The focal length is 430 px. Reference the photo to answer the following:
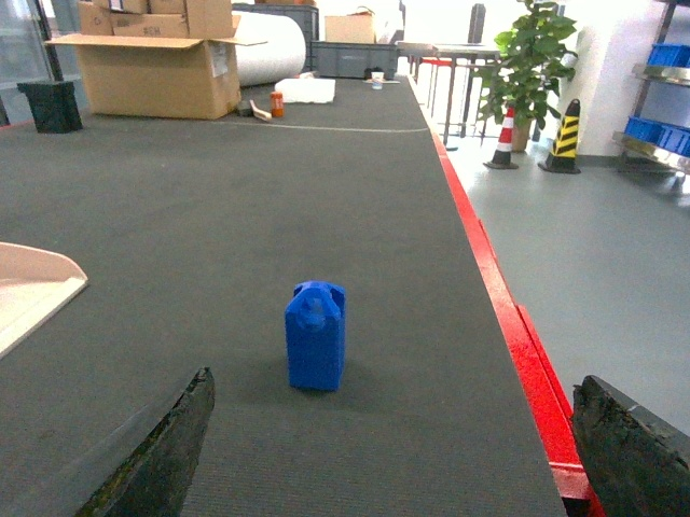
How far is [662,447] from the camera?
7.3 cm

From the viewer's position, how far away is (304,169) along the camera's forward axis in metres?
1.004

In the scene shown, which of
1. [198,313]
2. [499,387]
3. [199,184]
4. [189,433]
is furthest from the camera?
[199,184]

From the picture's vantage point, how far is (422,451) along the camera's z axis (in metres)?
0.330

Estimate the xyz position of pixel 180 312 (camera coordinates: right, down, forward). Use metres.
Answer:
(-0.195, 0.052, 0.488)

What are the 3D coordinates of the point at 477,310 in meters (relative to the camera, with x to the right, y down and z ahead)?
(0.145, 0.051, 0.507)

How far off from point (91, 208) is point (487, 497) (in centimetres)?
77.7

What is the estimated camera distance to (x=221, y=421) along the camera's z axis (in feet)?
1.154

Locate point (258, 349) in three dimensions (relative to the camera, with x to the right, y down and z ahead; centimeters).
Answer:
(-9.5, 8.3, 43.4)

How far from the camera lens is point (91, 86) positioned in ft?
4.777

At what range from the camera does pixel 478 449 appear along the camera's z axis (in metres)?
0.334

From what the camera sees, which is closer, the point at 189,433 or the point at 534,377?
the point at 189,433

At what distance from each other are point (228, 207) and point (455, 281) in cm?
44.5

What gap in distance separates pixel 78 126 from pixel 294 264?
1.122 m

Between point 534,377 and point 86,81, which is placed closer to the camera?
point 534,377

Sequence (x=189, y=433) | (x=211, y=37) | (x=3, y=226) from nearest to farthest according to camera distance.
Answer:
(x=189, y=433)
(x=3, y=226)
(x=211, y=37)

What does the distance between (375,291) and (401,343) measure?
0.354ft

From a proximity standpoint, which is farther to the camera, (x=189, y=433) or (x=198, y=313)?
(x=198, y=313)

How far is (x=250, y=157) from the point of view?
3.516ft

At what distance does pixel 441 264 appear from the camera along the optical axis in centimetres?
61.3

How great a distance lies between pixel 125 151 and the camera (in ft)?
3.631

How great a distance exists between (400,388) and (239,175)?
0.714 meters

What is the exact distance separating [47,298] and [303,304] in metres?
0.341
